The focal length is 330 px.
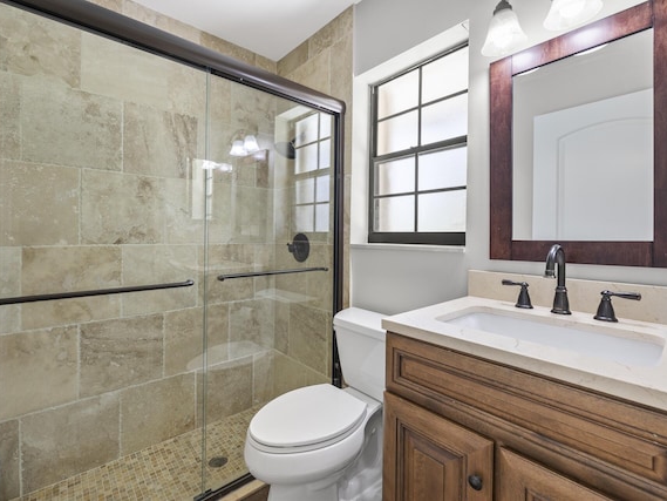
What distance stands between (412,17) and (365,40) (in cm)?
29

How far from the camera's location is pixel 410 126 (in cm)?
177

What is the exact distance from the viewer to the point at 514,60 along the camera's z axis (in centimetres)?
126

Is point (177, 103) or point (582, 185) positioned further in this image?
point (177, 103)

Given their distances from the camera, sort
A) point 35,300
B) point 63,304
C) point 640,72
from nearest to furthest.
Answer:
1. point 640,72
2. point 35,300
3. point 63,304

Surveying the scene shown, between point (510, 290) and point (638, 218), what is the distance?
16.5 inches

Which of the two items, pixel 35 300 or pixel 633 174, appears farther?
pixel 35 300

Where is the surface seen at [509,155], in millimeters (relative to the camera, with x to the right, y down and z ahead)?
(665, -361, 1275)

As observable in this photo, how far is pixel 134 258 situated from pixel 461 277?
1628 millimetres

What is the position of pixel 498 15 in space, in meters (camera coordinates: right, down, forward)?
(0.57, -0.82, 1.17)

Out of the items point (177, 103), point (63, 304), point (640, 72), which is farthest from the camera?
point (177, 103)

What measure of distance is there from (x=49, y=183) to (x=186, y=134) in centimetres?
70

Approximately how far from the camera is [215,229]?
1804mm

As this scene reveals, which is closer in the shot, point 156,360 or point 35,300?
point 35,300

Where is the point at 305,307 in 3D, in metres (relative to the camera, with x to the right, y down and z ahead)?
(-0.17, 0.34, 1.99)

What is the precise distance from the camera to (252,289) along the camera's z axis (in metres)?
1.93

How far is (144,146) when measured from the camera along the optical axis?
1.74m

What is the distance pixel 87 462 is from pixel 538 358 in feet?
6.69

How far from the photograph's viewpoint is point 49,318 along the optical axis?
4.95 feet

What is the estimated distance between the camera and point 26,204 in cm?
141

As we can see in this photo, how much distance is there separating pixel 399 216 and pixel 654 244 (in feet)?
3.33

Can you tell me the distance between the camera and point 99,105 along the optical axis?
5.20 ft

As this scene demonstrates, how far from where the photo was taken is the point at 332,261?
1931 millimetres
